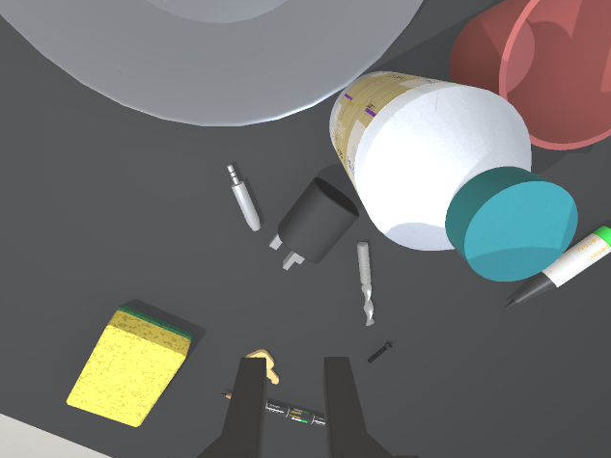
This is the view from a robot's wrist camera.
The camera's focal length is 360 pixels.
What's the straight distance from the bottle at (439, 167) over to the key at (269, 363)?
Approx. 269 millimetres
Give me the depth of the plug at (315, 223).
Approx. 232 millimetres
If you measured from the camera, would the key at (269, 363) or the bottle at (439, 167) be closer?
The bottle
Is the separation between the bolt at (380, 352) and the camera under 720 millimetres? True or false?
True
